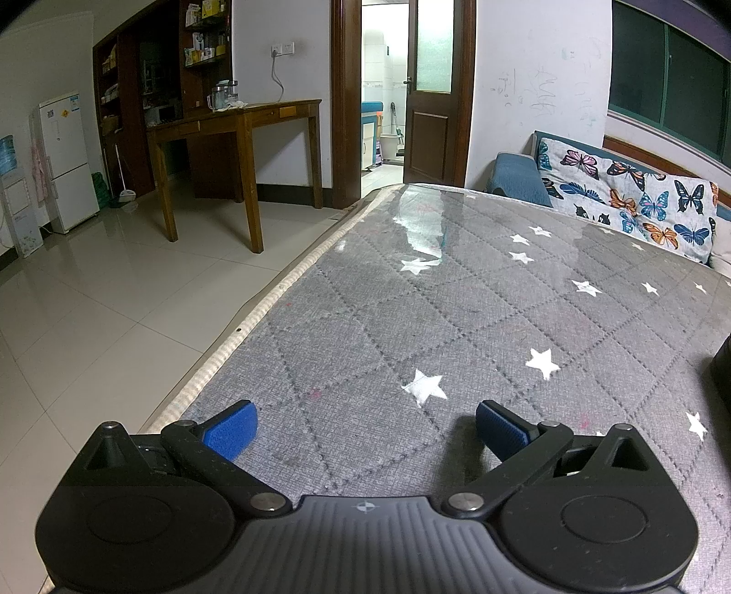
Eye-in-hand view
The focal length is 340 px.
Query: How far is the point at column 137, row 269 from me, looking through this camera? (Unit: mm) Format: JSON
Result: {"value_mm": 1629}
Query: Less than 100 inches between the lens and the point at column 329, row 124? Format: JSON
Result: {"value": true}
